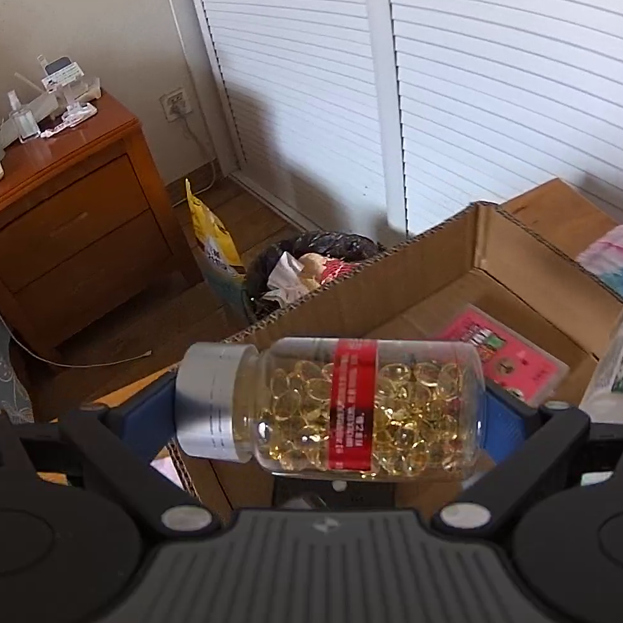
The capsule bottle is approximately 41 millimetres in width.
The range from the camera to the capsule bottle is 123 millimetres.
